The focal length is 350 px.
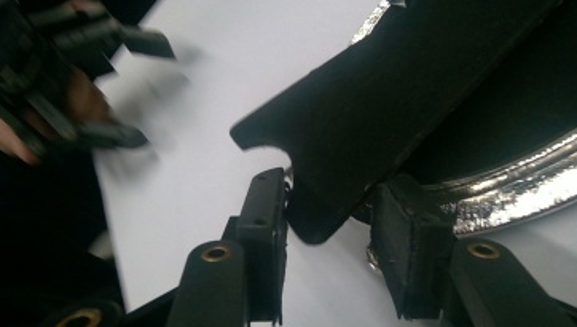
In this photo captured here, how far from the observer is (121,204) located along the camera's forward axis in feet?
0.934

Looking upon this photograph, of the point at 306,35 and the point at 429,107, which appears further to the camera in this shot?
the point at 306,35

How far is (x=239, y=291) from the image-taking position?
56mm

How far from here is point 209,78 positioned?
0.933ft

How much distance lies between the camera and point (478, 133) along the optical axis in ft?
0.337

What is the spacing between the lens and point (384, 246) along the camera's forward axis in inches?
3.29

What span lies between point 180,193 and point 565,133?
20.4cm

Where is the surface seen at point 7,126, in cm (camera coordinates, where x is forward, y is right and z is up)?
(28.4, -22.5, 2.9)

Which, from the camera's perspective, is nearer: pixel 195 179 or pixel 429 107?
pixel 429 107

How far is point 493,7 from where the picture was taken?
12.0 cm

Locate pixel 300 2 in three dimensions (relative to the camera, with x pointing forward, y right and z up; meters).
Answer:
(0.242, 0.008, 0.111)

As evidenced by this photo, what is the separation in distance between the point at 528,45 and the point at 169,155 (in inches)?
9.12

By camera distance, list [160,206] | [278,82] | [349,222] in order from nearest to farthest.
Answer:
[349,222] → [278,82] → [160,206]

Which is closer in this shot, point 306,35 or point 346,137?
point 346,137

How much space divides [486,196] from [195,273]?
90 millimetres

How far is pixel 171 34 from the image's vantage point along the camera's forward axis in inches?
15.92

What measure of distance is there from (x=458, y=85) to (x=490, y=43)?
0.053 ft

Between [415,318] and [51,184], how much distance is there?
1.364 ft

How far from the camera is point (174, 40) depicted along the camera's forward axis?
386 mm

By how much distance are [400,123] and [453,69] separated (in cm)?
2.3

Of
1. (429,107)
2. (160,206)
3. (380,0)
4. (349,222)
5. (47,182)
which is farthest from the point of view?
(47,182)

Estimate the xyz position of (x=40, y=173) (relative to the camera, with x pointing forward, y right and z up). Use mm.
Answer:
(369, -259, -10)

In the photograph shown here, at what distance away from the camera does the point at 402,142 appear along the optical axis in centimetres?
9.9
